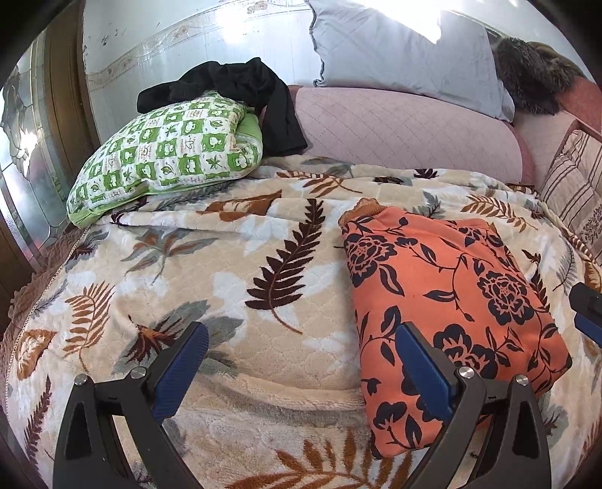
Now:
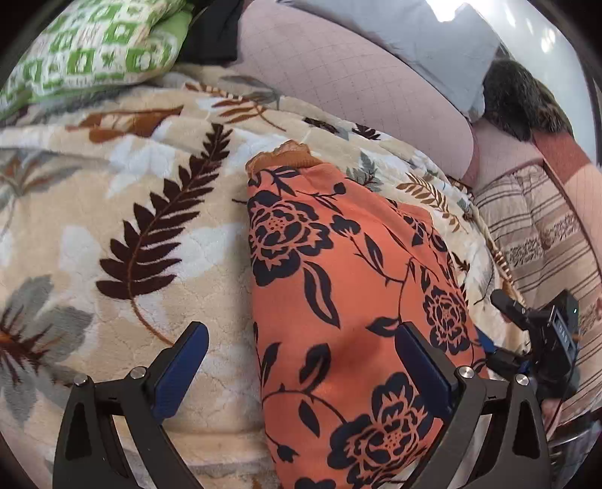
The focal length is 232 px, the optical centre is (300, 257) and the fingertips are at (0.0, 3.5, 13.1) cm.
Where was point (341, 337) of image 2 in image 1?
[405, 301]
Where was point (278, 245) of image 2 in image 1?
[364, 261]
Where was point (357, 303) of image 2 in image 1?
[416, 282]
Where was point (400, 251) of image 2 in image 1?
[452, 250]
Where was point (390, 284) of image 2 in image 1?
[443, 270]
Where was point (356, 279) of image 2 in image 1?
[414, 269]
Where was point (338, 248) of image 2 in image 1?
[400, 254]
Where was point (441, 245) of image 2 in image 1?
[497, 242]
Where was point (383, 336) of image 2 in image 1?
[439, 301]
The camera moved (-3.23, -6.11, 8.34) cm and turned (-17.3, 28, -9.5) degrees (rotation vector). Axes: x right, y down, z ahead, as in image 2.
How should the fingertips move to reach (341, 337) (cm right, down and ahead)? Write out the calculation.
Same point in image 1: (405, 301)
Lens distortion: small
Corrected for the turn = (405, 301) rotated by (17.3, -28, 9.5) degrees = (282, 235)
Shift in y = 235 − 337 = -102 px
Pixels from centre = 235 − 257 = -22 px
Depth = (focal length × move down − pixels from centre × move ahead) ÷ shift = (232 × (-6.11) − (-22) × 8.34) ÷ (-102) = (-1417.52 − (-183.48)) ÷ (-102) = -1234.04 ÷ (-102) = 12.1 cm
Right of the camera ≈ 2.3 cm
Down from the camera ≈ 4.4 cm
Offset = (right, down, depth) − fingertips = (2.3, 4.4, 12.1) − (0.0, 3.5, 13.1) = (2.3, 0.9, -1.0) cm
Is that point where the fingertips would close? maybe
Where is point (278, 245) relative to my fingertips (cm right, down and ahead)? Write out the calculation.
Same point in image 1: (364, 261)
Lens distortion: small
Corrected for the turn = (364, 261) rotated by (17.3, -28, 9.5) degrees = (253, 190)
Shift in y = 190 − 245 = -55 px
Pixels from centre = 190 − 257 = -67 px
Depth = (focal length × move down − pixels from centre × move ahead) ÷ shift = (232 × (-6.11) − (-67) × 8.34) ÷ (-55) = (-1417.52 − (-558.78)) ÷ (-55) = -858.74 ÷ (-55) = 15.6 cm
Right of the camera = (x − centre x) × depth ÷ focal length = (278 − 300) × 15.6 ÷ 232 = -1.5 cm
Down from the camera = (y − centre y) × depth ÷ focal length = (245 − 257) × 15.6 ÷ 232 = -0.8 cm
Offset = (right, down, depth) − fingertips = (-1.5, -0.8, 15.6) − (0.0, 3.5, 13.1) = (-1.5, -4.3, 2.5) cm
Is that point where the fingertips would close? no
